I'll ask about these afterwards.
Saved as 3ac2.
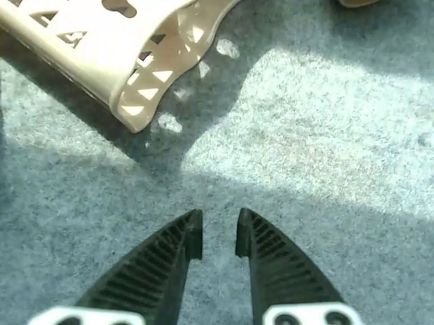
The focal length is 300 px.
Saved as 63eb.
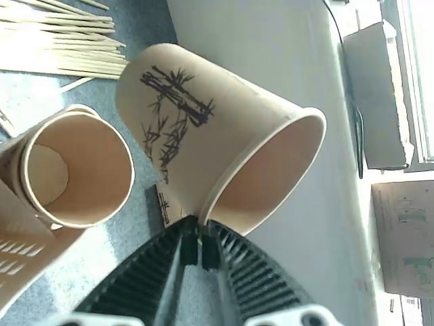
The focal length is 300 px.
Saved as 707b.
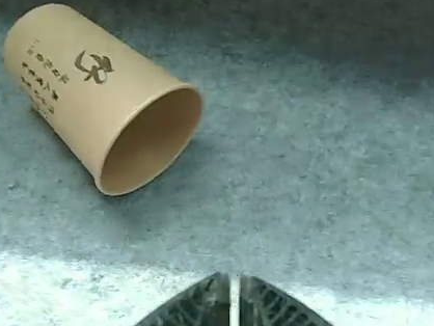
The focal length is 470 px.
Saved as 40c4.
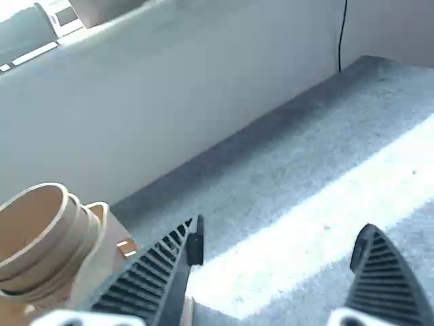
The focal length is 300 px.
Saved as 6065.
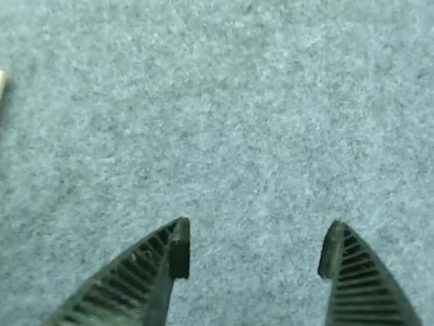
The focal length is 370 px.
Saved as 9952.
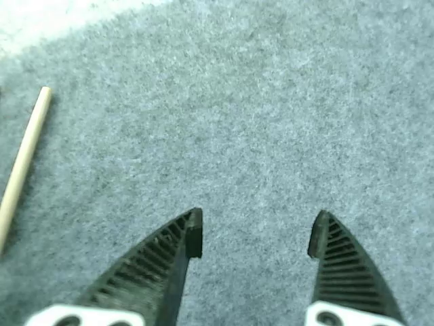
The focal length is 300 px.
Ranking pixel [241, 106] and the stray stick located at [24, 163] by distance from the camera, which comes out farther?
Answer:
Pixel [241, 106]
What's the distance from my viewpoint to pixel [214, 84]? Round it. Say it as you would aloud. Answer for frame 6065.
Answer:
Sixteen centimetres
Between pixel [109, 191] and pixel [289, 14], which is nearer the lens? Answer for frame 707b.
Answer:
Pixel [109, 191]
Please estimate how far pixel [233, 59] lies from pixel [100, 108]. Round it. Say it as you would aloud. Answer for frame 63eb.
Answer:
Twenty-three centimetres
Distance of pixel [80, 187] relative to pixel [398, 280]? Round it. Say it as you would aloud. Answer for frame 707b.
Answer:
Twenty centimetres
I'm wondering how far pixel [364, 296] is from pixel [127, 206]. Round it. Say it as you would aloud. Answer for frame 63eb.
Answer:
Forty centimetres
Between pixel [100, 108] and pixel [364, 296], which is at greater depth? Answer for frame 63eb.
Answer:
Pixel [364, 296]
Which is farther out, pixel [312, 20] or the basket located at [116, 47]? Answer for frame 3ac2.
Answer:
Pixel [312, 20]
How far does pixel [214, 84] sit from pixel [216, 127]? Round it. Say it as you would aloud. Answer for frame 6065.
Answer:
Two centimetres
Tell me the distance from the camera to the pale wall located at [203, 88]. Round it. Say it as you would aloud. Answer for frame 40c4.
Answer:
Fifty-four centimetres
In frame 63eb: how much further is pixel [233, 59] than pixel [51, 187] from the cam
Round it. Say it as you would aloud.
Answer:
Nineteen centimetres
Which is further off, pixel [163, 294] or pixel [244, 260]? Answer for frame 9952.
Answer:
Pixel [244, 260]
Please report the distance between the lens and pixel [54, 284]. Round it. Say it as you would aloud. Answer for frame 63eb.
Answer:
Thirty-four centimetres
